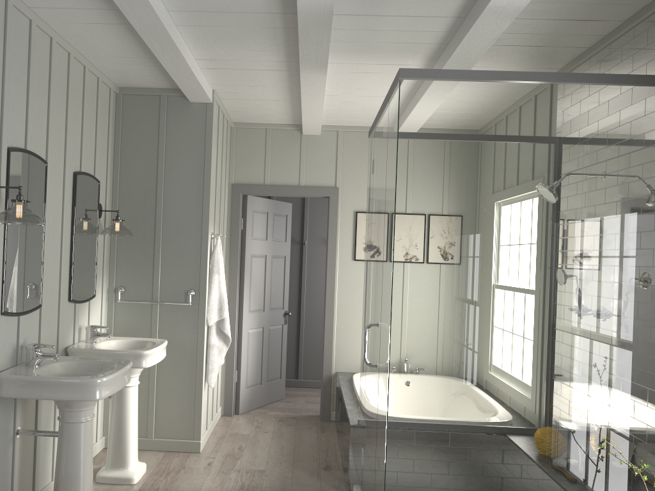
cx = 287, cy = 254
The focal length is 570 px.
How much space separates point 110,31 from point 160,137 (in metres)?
1.17

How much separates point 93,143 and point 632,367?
11.3ft

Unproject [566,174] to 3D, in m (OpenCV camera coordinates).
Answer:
(1.19, -0.34, 2.42)

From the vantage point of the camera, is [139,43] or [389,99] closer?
[389,99]

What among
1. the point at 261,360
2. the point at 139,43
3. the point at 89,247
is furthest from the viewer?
the point at 261,360

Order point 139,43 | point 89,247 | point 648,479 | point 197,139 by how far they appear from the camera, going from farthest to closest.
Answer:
1. point 197,139
2. point 89,247
3. point 139,43
4. point 648,479

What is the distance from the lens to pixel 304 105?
4296 millimetres

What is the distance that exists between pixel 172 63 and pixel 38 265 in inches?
56.8

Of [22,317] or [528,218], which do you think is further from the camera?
[22,317]

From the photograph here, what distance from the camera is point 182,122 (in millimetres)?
4349

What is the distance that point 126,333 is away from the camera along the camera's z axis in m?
4.36

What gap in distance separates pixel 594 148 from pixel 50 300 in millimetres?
2978

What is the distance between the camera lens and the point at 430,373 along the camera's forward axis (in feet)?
7.99

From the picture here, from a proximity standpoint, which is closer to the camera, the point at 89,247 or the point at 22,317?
the point at 22,317

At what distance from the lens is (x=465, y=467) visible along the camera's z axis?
243 cm

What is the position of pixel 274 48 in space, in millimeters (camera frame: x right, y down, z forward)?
(-82, -1242, 3405)

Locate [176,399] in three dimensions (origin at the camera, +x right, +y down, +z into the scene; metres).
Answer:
(-0.86, 1.11, 4.34)

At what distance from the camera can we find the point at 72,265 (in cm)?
362

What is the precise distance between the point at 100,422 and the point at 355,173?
10.1 ft

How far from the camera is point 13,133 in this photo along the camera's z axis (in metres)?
2.88

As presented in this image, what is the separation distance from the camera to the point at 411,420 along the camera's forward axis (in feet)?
8.00

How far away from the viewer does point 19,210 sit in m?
2.66

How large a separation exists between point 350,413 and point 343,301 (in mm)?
1568
